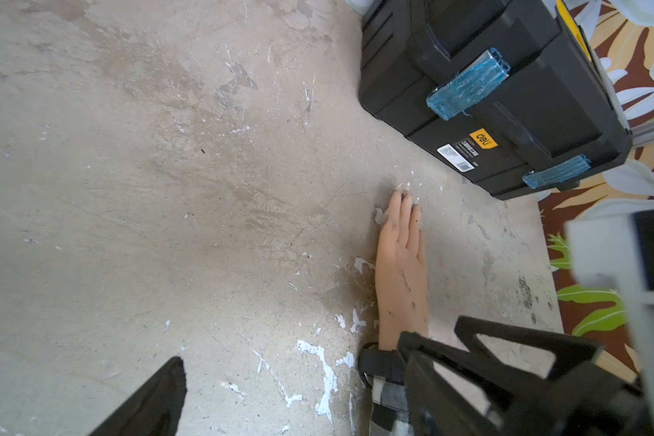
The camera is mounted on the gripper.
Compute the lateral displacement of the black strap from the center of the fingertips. 74mm to the right
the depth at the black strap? about 234mm
